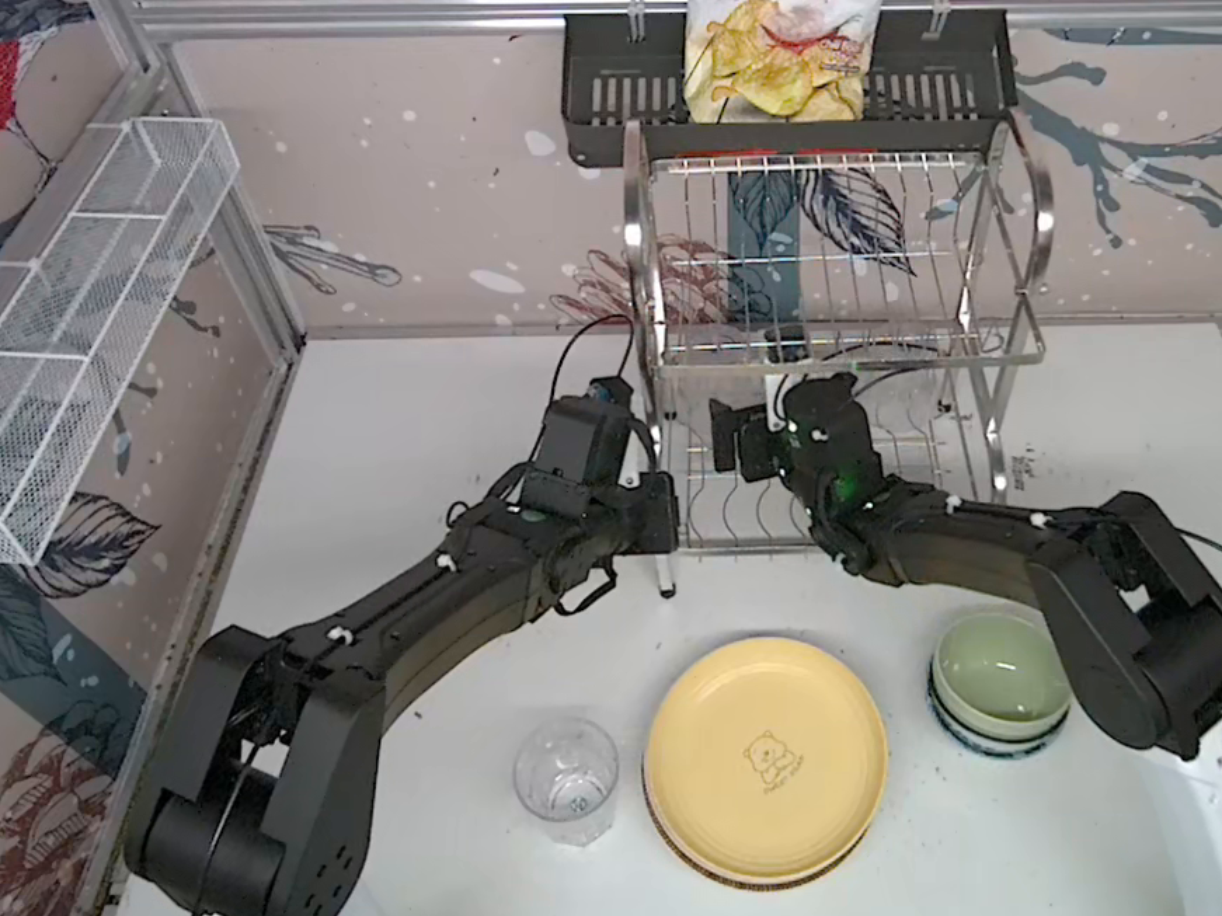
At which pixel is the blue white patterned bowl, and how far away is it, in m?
(1001, 748), 0.832 m
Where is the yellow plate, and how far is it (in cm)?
(765, 760), 86.2 cm
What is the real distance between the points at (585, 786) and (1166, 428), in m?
0.736
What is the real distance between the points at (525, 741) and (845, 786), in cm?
26.5
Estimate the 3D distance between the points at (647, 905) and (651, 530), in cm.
30.3
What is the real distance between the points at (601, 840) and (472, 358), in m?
0.605
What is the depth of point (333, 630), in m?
0.512
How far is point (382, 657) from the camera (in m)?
0.509
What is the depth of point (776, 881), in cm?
79.3
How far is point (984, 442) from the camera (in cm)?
94.5
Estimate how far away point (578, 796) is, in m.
0.872
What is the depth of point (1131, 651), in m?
0.574
